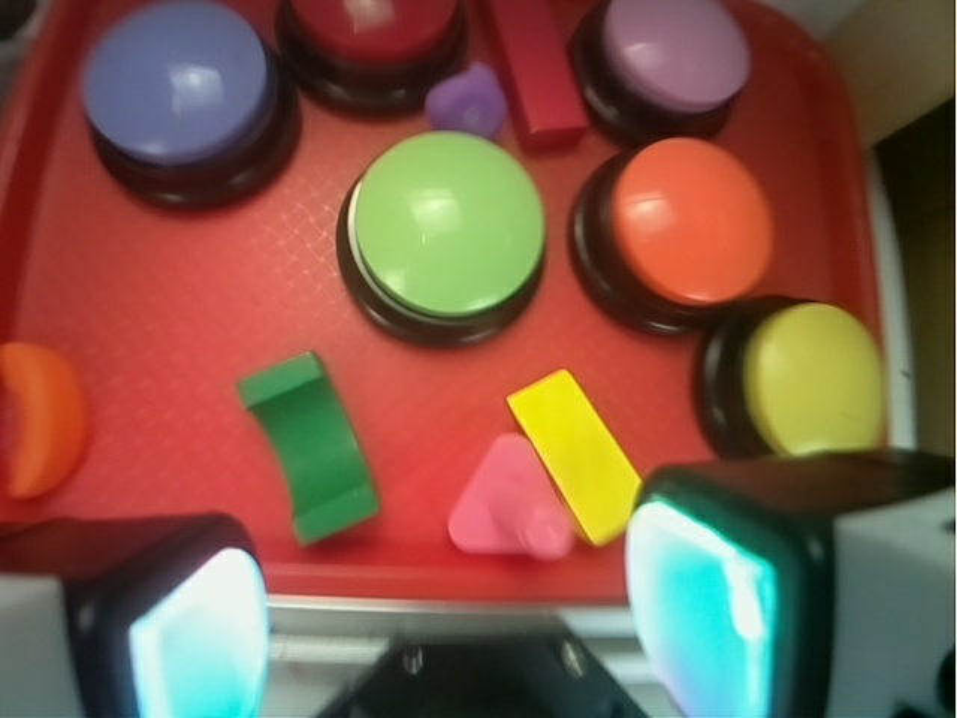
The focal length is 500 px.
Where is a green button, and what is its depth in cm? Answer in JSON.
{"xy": [450, 216], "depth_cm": 17.8}
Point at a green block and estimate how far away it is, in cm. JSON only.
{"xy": [290, 397], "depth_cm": 16.9}
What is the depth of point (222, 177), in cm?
18.9
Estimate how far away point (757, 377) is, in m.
0.193
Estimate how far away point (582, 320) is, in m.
0.214
